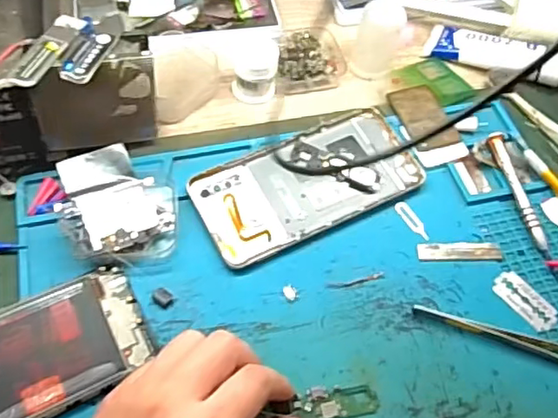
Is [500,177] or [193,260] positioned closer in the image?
[193,260]

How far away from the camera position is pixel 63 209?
37.6cm

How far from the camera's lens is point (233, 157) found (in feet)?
1.41

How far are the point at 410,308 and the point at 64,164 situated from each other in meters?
0.24

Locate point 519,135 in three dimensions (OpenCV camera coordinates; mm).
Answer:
(187, -58, 469)

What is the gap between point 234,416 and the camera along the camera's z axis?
0.29 metres

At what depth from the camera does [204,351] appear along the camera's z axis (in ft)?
1.02

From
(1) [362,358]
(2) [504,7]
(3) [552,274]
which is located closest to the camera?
(1) [362,358]

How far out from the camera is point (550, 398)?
1.197 ft

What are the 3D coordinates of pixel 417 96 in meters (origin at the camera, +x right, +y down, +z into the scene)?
(0.111, -0.091, 0.477)

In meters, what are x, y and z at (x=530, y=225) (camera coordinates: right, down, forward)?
(0.175, 0.010, 0.425)

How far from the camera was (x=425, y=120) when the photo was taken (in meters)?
0.47

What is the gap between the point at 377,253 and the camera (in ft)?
1.33

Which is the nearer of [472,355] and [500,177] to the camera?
[472,355]

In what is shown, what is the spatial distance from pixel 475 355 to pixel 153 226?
218mm

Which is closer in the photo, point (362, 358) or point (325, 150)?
point (362, 358)

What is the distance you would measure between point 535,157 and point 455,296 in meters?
0.13

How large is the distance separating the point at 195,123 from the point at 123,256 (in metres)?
0.13

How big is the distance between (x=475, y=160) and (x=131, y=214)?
0.26m

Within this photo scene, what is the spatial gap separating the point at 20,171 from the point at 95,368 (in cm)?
15.8

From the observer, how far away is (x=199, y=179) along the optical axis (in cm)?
41.4

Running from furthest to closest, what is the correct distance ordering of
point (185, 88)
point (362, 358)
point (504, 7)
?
1. point (504, 7)
2. point (185, 88)
3. point (362, 358)

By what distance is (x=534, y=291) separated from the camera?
40.3cm
